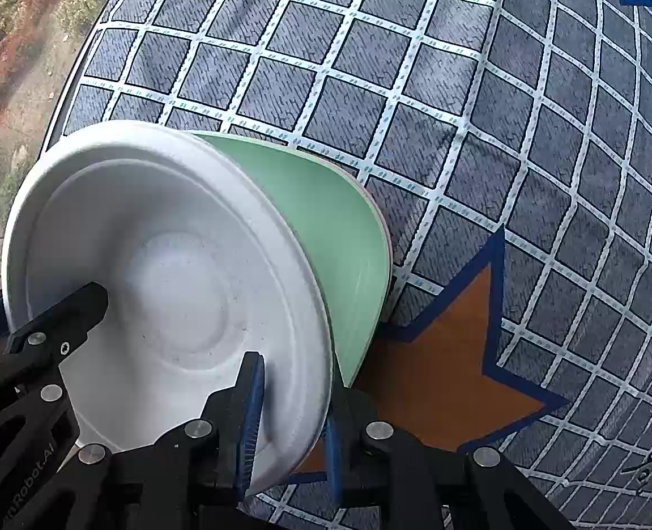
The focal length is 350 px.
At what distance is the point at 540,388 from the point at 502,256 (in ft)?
0.279

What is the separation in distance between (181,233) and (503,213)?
0.470 feet

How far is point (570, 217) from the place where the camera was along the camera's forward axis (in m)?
0.147

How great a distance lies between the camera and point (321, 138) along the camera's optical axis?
155 millimetres

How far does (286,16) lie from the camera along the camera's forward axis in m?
0.148

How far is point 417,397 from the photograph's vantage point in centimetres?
17.1

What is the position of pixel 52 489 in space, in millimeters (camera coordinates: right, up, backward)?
(-55, -47, -44)

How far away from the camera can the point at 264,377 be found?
0.348 feet

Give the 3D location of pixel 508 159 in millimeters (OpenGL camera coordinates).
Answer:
(89, 50, -146)

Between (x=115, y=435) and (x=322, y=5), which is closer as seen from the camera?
(x=115, y=435)

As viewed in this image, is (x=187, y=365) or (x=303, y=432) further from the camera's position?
(x=187, y=365)

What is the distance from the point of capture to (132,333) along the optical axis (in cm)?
13.2

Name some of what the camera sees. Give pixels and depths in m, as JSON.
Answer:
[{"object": "green plate", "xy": [333, 248], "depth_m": 0.141}]

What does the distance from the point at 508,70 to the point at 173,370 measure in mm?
215

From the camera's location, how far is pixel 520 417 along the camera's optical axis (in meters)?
0.170

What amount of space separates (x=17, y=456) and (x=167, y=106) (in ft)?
0.564

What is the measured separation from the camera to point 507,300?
0.158 metres
